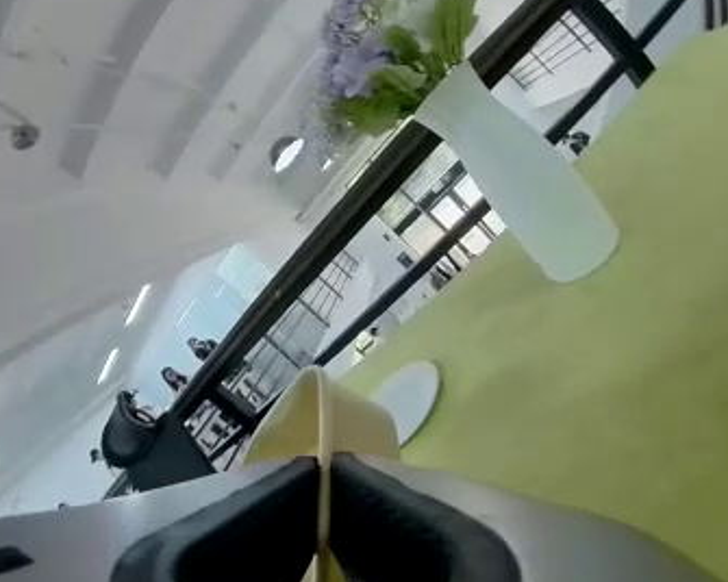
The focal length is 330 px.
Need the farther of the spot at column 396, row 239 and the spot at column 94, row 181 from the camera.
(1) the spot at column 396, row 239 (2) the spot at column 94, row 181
(1)
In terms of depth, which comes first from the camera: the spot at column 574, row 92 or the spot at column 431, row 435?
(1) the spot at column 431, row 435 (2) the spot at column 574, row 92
(1)
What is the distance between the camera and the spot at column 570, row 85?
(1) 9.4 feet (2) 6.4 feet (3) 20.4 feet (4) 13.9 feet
(4)
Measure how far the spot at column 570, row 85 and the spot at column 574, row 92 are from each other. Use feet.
0.4 feet.
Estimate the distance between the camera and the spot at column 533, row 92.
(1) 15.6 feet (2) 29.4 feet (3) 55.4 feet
(1)
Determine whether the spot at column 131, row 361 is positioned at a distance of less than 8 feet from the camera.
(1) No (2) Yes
(1)
